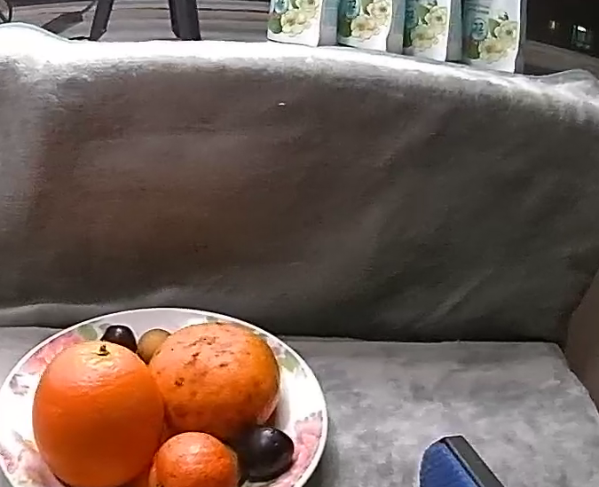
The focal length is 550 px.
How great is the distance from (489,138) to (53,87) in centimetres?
27.6

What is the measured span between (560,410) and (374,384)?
0.135 metres

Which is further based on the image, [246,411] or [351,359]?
[351,359]

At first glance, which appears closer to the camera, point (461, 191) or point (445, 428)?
point (445, 428)

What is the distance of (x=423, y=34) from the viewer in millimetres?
488

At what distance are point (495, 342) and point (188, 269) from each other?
0.784 ft

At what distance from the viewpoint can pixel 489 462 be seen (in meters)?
0.291

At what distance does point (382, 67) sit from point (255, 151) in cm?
9.6

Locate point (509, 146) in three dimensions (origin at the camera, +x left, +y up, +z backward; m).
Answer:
(-0.141, 0.064, -0.342)

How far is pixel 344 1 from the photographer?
48.3 cm

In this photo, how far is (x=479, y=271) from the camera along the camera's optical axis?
379mm

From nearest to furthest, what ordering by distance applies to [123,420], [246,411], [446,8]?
1. [123,420]
2. [246,411]
3. [446,8]

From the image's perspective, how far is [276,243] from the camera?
0.364 meters

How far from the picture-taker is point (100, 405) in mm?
213

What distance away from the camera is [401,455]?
0.965 feet

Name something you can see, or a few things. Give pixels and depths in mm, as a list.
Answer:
- small mandarin (195, 478): 204 mm
- flowered plate (300, 432): 274 mm
- blanket-covered backrest (153, 184): 334 mm

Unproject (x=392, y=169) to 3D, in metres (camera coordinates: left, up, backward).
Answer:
(-0.060, 0.047, -0.345)

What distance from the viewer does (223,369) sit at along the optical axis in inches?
10.24
